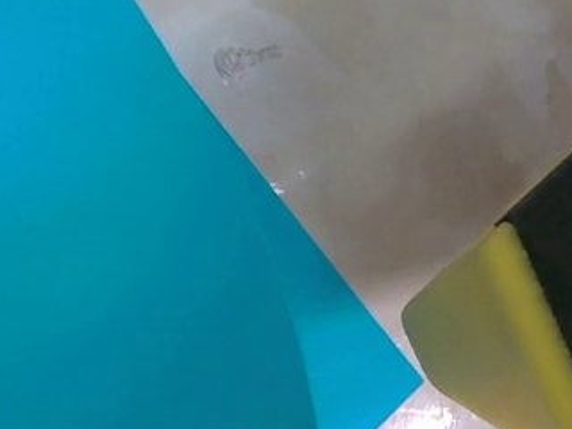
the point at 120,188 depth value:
13.2 cm
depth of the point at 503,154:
15.8 cm
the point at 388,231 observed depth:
14.8 cm
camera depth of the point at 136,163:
13.4 cm
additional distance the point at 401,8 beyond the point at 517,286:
8.0 cm
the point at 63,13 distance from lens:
13.3 cm
